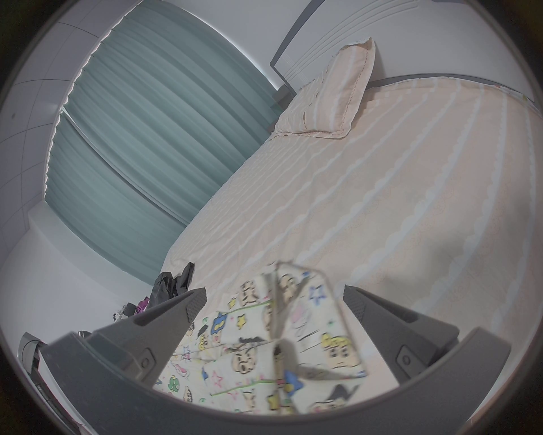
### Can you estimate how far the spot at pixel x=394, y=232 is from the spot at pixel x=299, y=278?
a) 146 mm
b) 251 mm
a)

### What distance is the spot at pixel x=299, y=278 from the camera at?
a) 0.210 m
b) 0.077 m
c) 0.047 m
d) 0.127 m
a)

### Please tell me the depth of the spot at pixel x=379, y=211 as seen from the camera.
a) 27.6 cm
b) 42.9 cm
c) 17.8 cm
c)

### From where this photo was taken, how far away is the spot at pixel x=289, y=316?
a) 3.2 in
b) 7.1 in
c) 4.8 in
b)

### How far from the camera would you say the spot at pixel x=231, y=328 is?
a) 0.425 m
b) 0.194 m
b)

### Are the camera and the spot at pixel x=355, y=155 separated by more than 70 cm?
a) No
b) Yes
a)

